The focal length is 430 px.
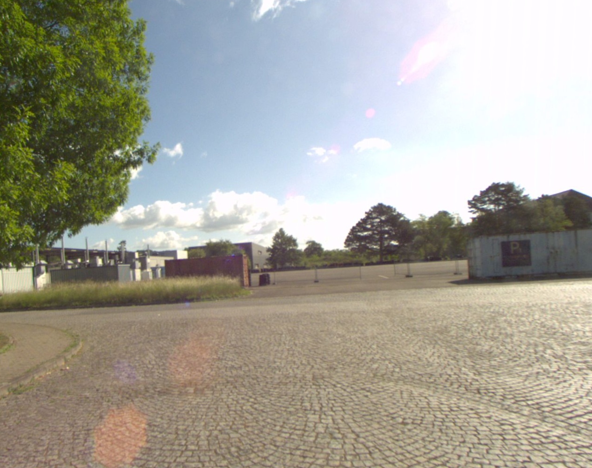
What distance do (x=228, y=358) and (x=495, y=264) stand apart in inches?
909

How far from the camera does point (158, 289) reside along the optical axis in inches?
968

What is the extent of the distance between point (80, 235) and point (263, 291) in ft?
62.8

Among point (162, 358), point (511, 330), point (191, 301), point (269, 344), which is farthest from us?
point (191, 301)

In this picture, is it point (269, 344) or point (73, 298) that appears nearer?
point (269, 344)

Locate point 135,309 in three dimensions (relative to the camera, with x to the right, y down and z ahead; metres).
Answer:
(-8.23, 3.76, 20.13)

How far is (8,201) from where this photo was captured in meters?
6.00

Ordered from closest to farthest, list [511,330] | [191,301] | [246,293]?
[511,330]
[191,301]
[246,293]

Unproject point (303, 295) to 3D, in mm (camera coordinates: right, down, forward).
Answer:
(145, 3508, 24326)

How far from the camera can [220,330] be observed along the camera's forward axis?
39.3 feet

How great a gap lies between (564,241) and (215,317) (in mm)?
21719

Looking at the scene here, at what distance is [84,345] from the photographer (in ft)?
33.0

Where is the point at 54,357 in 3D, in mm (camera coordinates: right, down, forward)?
(-5122, 2583, 8012)

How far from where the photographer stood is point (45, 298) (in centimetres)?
2448

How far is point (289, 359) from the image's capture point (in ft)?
25.9

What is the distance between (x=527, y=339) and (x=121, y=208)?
30.8 feet

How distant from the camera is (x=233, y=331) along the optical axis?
11489 millimetres

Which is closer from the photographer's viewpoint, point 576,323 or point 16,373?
point 16,373

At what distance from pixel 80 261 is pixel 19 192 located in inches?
2906

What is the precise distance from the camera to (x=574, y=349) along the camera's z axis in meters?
7.87

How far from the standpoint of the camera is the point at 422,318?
41.9ft

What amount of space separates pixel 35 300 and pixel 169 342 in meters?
19.7

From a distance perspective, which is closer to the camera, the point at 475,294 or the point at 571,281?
the point at 475,294
